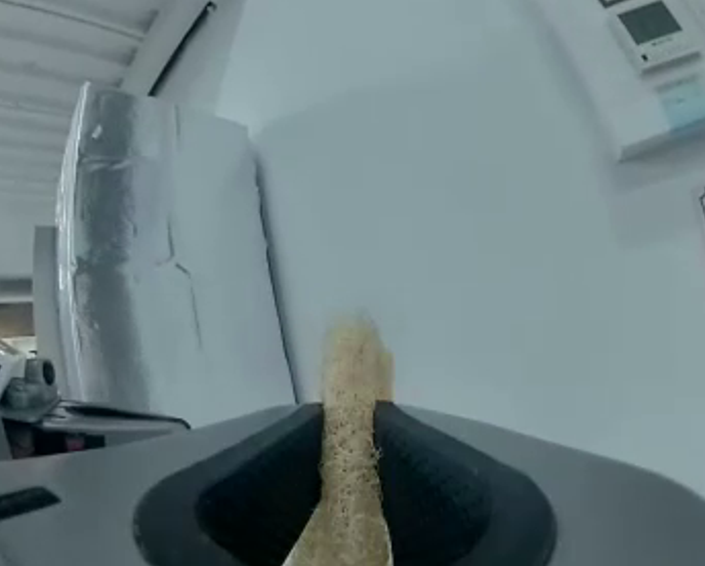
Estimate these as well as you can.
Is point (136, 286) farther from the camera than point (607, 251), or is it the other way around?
It's point (136, 286).
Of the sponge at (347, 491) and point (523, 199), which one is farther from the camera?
It would be point (523, 199).
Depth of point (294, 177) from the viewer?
Maybe 61.1 centimeters.
